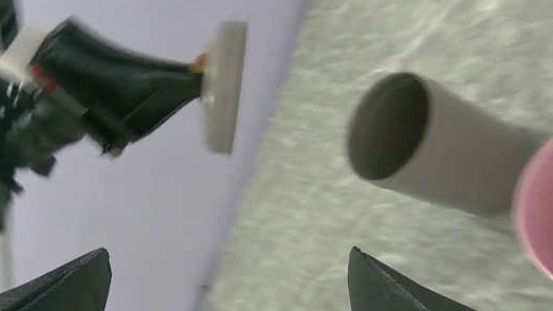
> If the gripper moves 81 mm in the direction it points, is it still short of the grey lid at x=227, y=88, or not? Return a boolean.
true
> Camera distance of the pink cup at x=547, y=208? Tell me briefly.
Looking through the camera, the pink cup at x=547, y=208 is about 268 mm away.
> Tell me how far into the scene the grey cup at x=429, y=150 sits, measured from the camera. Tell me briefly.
The grey cup at x=429, y=150 has a depth from the camera of 345 mm.
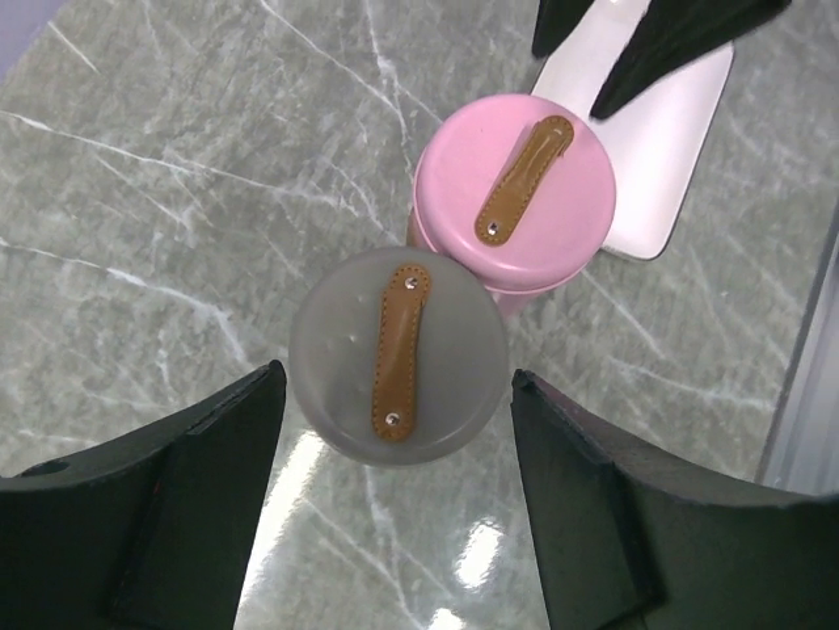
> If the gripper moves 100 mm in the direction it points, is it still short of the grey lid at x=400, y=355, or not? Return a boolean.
false
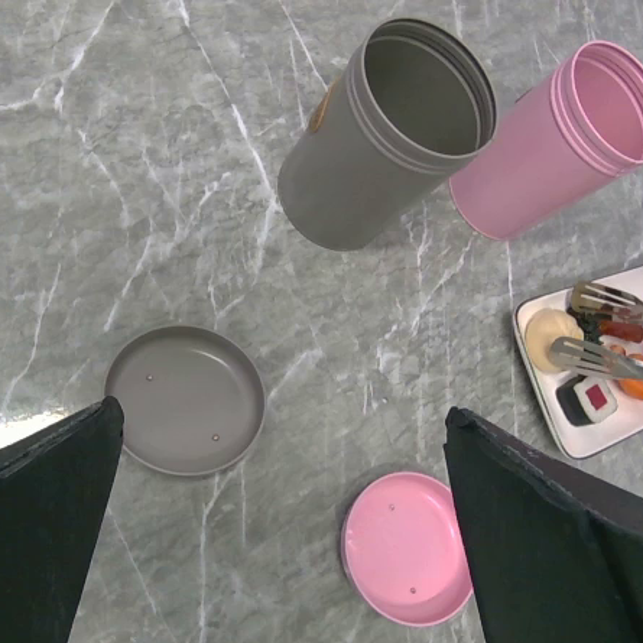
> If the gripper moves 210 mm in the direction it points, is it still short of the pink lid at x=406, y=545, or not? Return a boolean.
false
